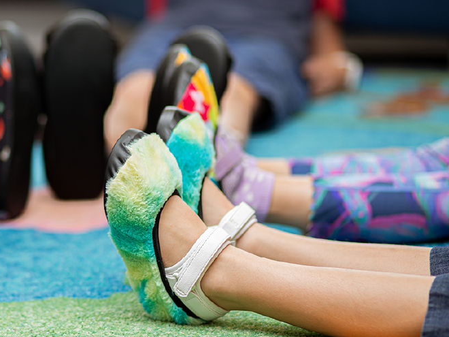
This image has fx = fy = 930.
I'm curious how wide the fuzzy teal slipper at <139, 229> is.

approx. 9.5cm

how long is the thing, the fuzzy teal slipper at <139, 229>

approx. 17.8cm

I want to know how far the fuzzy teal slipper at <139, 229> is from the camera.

approx. 82.5cm

